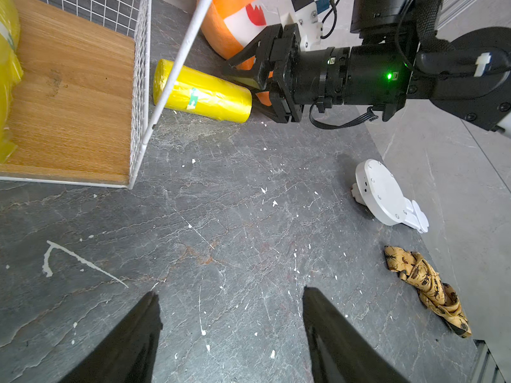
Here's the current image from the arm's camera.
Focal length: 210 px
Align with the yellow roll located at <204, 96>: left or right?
Confirmed: left.
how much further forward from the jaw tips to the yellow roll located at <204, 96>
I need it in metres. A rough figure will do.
Approximately 0.22 m.
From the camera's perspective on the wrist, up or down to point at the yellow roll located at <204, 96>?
Direction: up.
